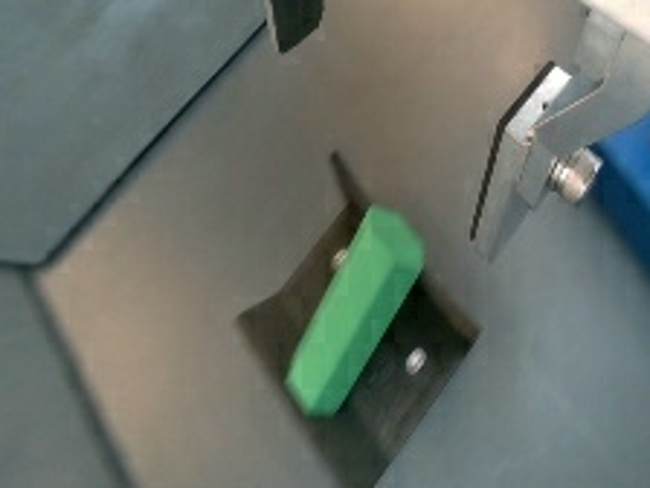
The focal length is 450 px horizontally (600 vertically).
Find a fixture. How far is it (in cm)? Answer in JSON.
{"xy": [364, 350], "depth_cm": 27.1}
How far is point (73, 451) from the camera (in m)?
0.315
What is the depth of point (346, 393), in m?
0.288
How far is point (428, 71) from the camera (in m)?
0.375
